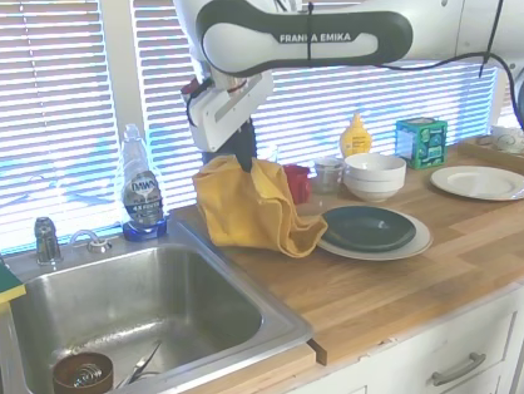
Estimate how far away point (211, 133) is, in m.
0.76
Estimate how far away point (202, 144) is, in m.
0.77
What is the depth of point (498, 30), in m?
0.53
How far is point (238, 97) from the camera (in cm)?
79.8
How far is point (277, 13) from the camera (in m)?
0.62
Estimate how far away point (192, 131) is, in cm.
76.3
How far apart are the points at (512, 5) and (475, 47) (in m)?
0.05
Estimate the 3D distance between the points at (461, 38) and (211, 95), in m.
0.36
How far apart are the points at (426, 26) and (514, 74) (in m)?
0.12
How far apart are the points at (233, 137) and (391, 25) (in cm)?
35.7
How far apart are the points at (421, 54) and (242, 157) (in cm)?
37.6
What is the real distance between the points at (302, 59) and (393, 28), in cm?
10.6
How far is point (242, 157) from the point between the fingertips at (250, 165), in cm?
2.8
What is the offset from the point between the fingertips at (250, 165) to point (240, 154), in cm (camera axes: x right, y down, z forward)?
-1.8, -1.4, -2.5
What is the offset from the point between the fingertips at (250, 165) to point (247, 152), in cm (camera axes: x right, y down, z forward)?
-0.5, -1.7, -3.6
